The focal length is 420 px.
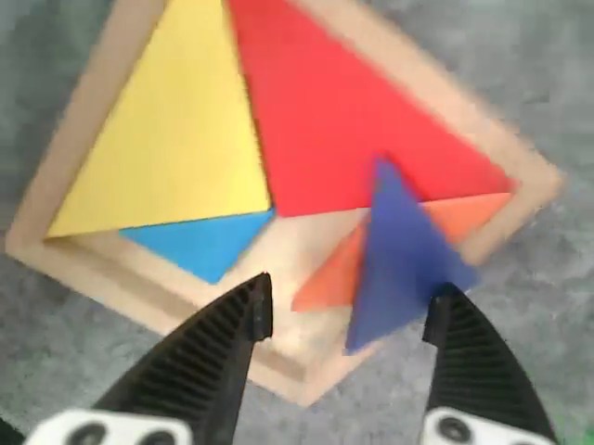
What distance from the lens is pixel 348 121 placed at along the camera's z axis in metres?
0.118

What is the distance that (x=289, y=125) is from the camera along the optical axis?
4.69 inches

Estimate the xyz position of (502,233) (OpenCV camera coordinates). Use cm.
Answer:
(6.6, 0.5, 13.4)

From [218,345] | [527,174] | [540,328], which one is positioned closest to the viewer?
[218,345]

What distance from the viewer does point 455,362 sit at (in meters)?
0.092

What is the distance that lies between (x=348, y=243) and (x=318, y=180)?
0.025 meters

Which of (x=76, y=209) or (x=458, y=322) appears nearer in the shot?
(x=458, y=322)

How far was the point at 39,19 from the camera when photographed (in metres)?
0.111

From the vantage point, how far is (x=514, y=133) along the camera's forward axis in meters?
0.120

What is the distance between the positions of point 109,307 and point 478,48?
143mm

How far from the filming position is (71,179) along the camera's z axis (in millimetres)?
131

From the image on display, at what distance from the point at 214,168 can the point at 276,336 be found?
7.4 cm

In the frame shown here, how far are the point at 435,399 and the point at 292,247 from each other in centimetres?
7.0

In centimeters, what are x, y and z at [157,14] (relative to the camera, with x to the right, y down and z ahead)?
(-3.5, -5.2, 10.8)

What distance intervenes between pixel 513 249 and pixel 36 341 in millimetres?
182

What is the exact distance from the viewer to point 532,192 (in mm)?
127

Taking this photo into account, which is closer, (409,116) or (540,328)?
(409,116)

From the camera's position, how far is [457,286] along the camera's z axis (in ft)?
0.432

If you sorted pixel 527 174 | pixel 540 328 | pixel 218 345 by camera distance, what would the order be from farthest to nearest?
1. pixel 540 328
2. pixel 527 174
3. pixel 218 345

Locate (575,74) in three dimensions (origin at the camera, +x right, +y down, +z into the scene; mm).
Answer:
(78, -40, 116)

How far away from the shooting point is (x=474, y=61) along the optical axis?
116 millimetres

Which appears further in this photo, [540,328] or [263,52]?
[540,328]
